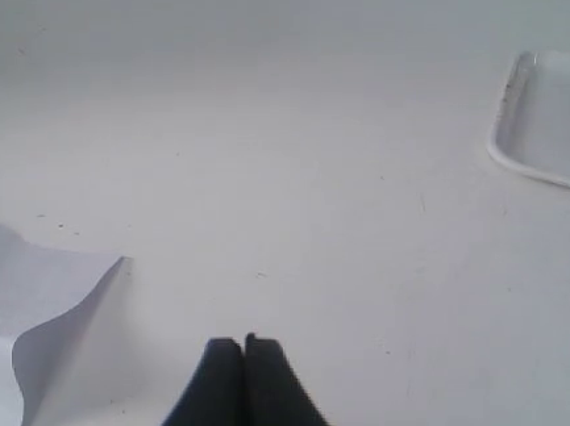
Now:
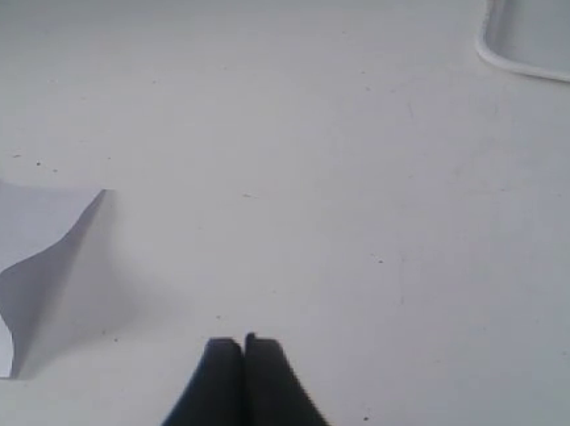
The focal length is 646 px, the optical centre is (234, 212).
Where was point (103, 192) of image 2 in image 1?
[121, 259]
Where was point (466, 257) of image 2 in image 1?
[472, 356]
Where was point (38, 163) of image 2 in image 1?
[61, 225]
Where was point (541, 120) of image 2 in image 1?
[548, 224]
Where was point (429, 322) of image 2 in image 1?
[433, 420]
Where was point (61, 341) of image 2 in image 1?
[70, 407]
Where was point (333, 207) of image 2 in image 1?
[344, 293]
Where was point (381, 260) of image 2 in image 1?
[388, 352]
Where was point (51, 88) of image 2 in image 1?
[79, 152]
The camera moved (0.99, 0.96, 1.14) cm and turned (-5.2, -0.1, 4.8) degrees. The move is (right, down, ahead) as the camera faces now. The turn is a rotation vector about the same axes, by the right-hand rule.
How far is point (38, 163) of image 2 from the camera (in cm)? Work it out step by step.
Match in image 1: (61, 225)
Lens distortion: small
Corrected for the turn = (61, 225) rotated by (5.2, 0.1, -4.8) degrees = (61, 181)
Disparity in x = 61 - 38 = 23 px
Pixels from centre = 61 - 234 = -173 px
Depth = (focal length * move right - pixels from centre * move ahead) / disparity = (646 * 0.99 - (-173) * 1.14) / 23 = (639.54 - (-197.22)) / 23 = 836.76 / 23 = 36.4 cm
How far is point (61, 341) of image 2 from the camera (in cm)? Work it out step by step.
Match in image 1: (70, 407)
Lens distortion: small
Corrected for the turn = (70, 407) rotated by (5.2, 0.1, -4.8) degrees = (89, 357)
Disparity in x = 89 - 61 = 28 px
Pixels from centre = 89 - 234 = -145 px
Depth = (focal length * move right - pixels from centre * move ahead) / disparity = (646 * 0.99 - (-145) * 1.14) / 28 = (639.54 - (-165.3)) / 28 = 804.84 / 28 = 28.7 cm
